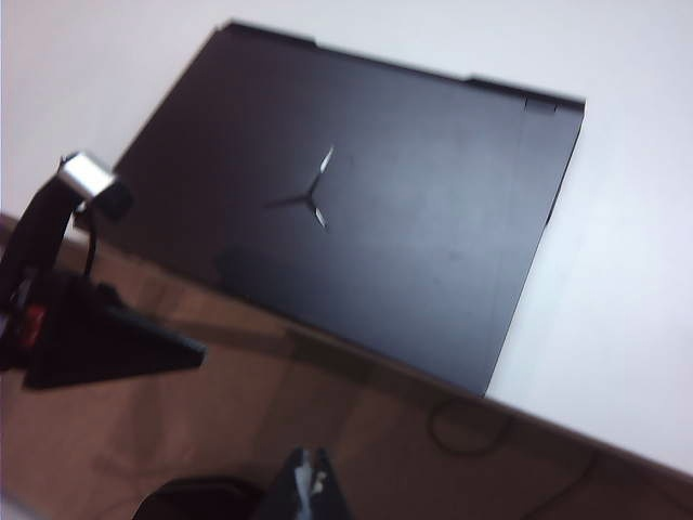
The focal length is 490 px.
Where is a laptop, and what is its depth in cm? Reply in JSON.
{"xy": [369, 199], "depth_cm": 39.6}
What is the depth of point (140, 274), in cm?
130.1
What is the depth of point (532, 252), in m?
0.359
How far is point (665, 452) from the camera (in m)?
0.312
